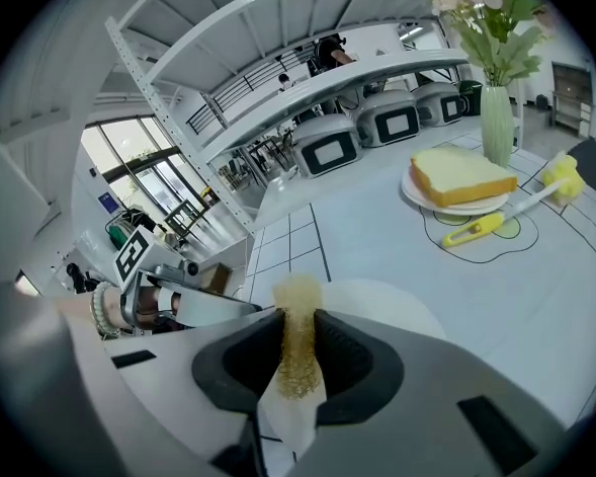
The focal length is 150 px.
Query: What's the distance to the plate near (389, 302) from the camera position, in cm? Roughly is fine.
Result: 11 cm
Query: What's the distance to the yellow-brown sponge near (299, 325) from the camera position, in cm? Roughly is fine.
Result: 10 cm
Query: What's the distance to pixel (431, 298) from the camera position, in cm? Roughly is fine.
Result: 10 cm
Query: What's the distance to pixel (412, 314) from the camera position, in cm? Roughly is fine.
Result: 9 cm
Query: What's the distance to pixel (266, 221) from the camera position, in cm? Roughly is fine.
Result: 64 cm
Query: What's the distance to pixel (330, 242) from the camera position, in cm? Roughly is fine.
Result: 21 cm
